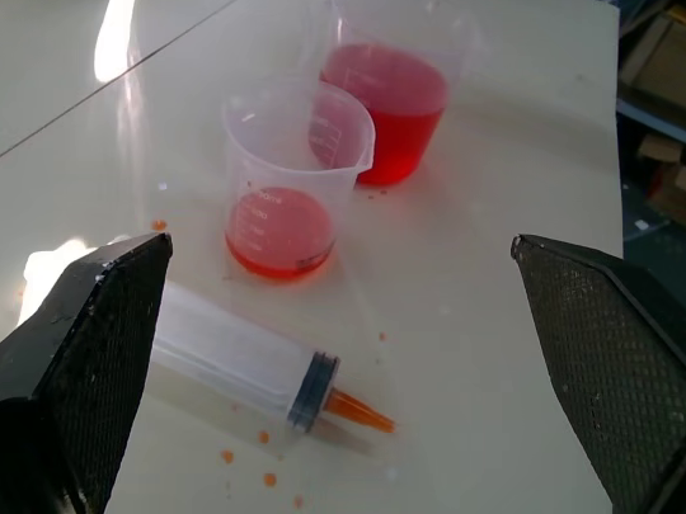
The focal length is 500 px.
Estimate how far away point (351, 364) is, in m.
0.255
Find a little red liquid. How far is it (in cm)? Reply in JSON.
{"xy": [403, 111], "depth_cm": 30.9}
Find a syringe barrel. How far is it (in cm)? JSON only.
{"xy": [253, 364], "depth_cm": 21.9}
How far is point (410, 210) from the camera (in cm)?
33.9
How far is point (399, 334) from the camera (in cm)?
27.0
